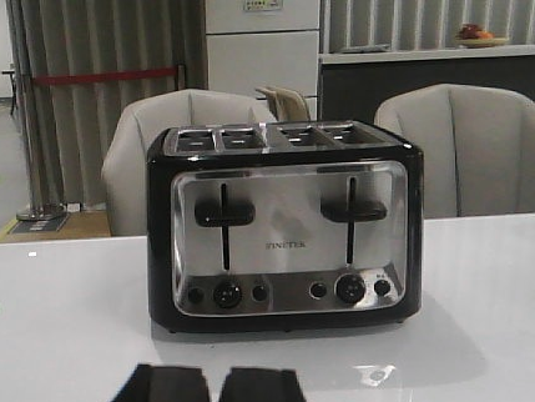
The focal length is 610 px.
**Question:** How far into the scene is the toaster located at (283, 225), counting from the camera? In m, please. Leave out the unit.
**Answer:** 0.560

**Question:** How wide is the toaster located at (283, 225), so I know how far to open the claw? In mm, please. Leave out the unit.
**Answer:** 255

